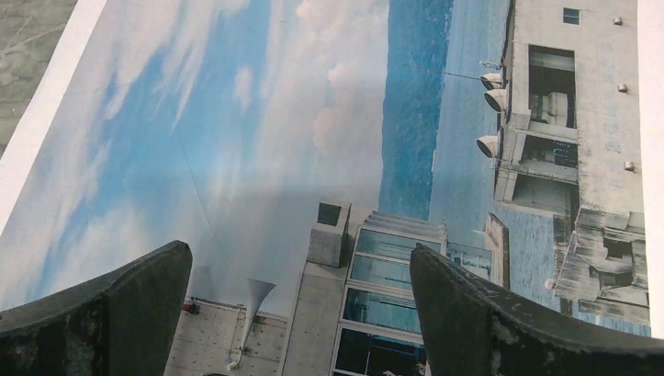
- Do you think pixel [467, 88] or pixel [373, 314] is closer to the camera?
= pixel [373, 314]
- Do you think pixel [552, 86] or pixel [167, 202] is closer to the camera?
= pixel [167, 202]
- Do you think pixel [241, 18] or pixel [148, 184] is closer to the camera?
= pixel [148, 184]
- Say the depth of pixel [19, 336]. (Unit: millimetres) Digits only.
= 62
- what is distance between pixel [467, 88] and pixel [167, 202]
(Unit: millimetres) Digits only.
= 153
